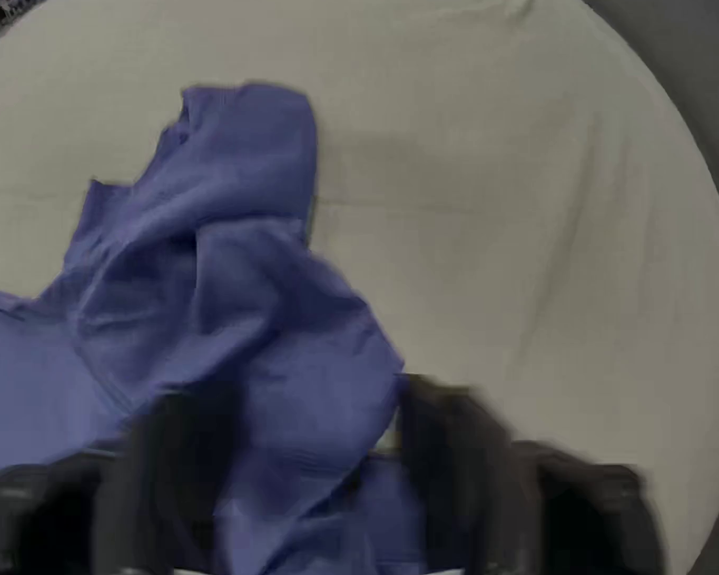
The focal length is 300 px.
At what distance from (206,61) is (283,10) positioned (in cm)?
11.0

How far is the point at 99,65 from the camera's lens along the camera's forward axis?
16.3 centimetres

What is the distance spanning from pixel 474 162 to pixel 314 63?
5.38 inches

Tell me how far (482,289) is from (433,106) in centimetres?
12.7

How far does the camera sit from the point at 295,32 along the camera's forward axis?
18.9 cm

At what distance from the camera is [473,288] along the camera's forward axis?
0.489 feet

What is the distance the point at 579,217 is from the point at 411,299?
0.138 m

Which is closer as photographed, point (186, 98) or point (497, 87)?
point (186, 98)

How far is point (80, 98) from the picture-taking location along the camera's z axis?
0.492 ft

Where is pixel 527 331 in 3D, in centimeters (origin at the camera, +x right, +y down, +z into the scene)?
(9.5, 2.7, 15.4)

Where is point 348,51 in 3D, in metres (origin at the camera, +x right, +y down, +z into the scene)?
(-0.002, -0.184, 0.186)

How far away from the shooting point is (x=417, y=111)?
172mm

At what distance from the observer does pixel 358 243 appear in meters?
0.146

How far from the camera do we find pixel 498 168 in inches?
6.58

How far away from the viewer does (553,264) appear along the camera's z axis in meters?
0.158

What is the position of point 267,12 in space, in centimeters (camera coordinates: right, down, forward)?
(-8.2, -26.7, 19.8)

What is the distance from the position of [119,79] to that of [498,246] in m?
0.326

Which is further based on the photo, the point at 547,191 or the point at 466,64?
the point at 466,64

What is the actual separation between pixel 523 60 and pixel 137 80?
1.208 feet

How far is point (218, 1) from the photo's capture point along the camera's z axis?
0.203m

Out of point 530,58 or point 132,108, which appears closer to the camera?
point 132,108
